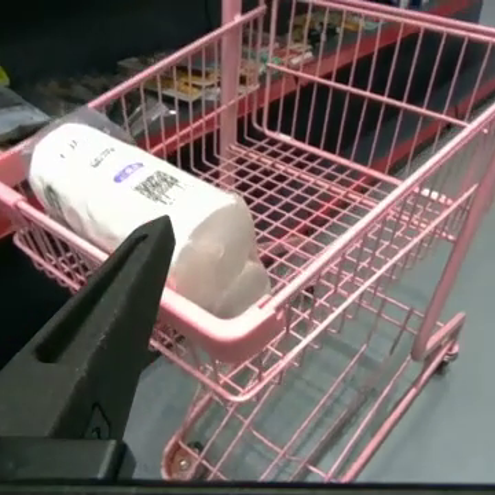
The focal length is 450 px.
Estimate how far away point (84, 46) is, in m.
0.95
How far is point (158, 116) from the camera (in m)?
0.87
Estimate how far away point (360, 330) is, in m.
1.12
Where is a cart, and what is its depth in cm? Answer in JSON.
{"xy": [228, 83], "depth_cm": 64.2}
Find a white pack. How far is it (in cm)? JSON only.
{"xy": [136, 205], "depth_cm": 28.8}
